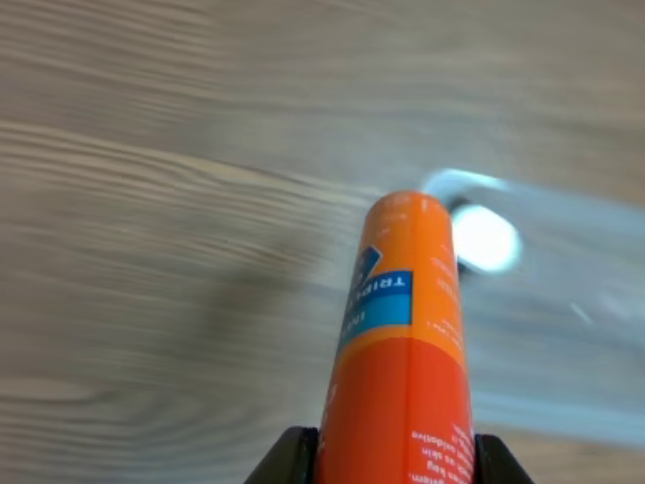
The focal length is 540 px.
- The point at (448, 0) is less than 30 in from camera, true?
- Yep.
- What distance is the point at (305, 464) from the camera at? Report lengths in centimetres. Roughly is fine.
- 8 cm.
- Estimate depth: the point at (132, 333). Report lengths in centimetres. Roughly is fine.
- 37 cm.
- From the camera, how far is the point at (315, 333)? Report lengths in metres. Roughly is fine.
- 0.38 m.
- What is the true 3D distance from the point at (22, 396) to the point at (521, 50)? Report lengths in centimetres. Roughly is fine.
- 42 cm.
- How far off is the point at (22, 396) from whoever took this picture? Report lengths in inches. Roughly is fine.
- 14 in.
